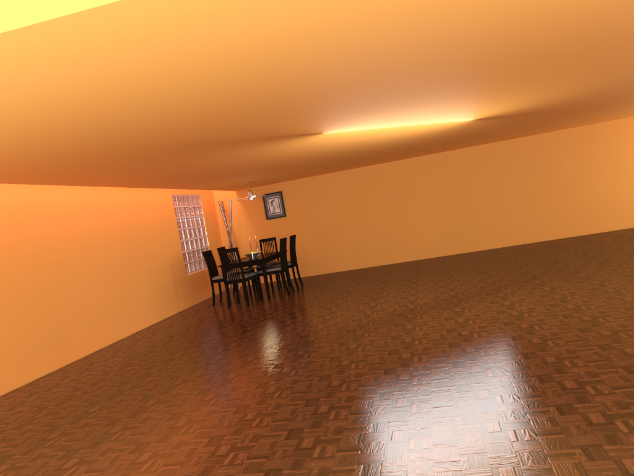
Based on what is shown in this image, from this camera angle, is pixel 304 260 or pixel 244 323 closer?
pixel 244 323

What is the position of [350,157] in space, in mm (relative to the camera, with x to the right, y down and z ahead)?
(449, -1066, 7300)

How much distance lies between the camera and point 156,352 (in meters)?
5.26

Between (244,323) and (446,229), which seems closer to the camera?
(244,323)

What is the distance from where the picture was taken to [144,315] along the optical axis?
699 centimetres

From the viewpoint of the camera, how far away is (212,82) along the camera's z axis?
2.51 meters

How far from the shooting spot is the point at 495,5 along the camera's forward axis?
83.3 inches

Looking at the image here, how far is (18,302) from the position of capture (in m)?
4.94

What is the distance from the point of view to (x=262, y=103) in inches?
122

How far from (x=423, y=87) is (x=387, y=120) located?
1140 mm

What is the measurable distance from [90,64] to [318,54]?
0.92 metres

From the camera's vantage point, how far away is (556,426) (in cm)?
229

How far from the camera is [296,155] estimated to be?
6.00 meters

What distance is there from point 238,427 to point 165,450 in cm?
39

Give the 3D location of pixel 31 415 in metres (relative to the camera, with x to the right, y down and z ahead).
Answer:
(-1.99, 1.24, 3.83)

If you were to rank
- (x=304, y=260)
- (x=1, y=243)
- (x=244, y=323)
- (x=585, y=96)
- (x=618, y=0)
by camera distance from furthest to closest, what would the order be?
(x=304, y=260) > (x=244, y=323) > (x=585, y=96) > (x=1, y=243) > (x=618, y=0)

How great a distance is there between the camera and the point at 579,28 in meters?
2.67

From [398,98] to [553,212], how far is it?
613cm

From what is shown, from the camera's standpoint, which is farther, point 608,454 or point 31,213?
point 31,213

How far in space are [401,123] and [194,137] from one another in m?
1.97

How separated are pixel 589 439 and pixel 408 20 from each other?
1765 mm

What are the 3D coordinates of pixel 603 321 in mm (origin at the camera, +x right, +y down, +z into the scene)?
(1942, 565, 3724)

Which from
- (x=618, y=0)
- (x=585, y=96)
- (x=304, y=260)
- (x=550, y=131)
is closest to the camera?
(x=618, y=0)
